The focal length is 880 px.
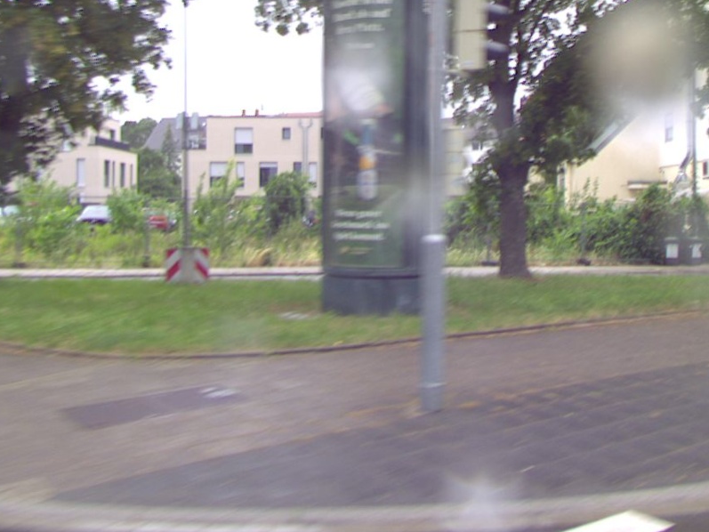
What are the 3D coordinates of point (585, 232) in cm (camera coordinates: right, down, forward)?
(846, -117, 3195)

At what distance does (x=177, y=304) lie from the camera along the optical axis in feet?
37.6

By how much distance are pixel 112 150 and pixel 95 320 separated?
7165 centimetres

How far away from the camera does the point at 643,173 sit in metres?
41.9

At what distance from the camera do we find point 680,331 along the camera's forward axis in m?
9.65

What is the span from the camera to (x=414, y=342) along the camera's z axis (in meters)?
8.54

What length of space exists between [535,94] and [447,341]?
29.3 feet

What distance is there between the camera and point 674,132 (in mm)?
39992

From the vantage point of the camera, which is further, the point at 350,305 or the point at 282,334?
the point at 350,305

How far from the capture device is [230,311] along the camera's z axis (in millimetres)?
10326

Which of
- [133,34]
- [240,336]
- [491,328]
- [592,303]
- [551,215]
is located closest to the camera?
[240,336]

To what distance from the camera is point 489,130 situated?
53.3ft

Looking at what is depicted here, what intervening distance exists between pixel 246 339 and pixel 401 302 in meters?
2.57

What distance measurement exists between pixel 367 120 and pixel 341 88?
1.66 ft

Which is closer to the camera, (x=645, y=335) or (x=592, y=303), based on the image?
(x=645, y=335)

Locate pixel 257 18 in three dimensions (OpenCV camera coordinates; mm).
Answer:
(-1686, -4192, 15295)

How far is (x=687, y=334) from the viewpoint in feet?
31.4

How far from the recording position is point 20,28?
39.1 feet

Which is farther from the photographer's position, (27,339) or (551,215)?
(551,215)

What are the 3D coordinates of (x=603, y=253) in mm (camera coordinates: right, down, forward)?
(8706, -459, 30625)

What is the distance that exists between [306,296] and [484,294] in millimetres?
2631

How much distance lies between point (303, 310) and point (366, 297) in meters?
1.13

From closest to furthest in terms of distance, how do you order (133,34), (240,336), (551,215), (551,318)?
(240,336), (551,318), (133,34), (551,215)
